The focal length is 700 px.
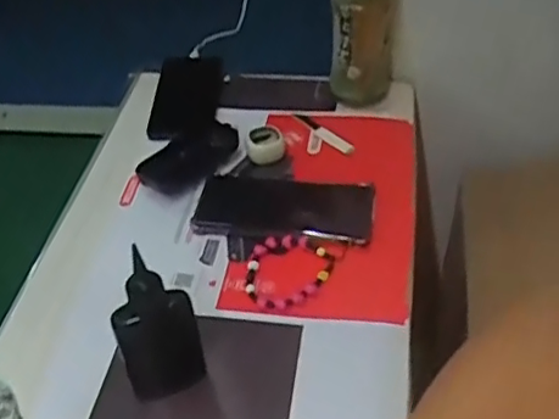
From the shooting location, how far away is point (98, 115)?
2.895 feet

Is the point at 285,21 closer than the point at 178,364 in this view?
No

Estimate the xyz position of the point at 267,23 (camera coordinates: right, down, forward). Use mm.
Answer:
(-16, -240, 900)

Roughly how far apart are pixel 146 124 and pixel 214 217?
0.543 ft

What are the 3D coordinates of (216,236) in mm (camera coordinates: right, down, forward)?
(-58, 25, 640)

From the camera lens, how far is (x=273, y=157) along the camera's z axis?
2.337 feet

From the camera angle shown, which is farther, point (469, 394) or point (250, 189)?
point (250, 189)

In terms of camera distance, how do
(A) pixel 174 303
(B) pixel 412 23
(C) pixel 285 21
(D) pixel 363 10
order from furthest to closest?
(C) pixel 285 21 → (B) pixel 412 23 → (D) pixel 363 10 → (A) pixel 174 303

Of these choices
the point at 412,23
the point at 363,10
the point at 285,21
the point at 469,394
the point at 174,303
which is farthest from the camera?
the point at 285,21

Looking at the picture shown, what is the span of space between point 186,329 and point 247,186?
215mm

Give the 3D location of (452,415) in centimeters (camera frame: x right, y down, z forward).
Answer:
(8.3, 9.9, 33.5)

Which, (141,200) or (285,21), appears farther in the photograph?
(285,21)

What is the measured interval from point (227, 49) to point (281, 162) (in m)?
0.386

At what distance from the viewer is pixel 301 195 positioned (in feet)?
2.209

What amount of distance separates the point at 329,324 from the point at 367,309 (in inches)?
1.67

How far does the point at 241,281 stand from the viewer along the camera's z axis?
600mm

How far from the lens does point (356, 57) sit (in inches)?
28.90

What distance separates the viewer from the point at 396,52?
779mm

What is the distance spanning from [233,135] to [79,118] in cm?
28.2

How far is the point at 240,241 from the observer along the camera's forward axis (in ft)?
2.093

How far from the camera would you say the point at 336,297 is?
59.3 cm

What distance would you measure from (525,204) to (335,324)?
47.7cm

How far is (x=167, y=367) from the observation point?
510 mm
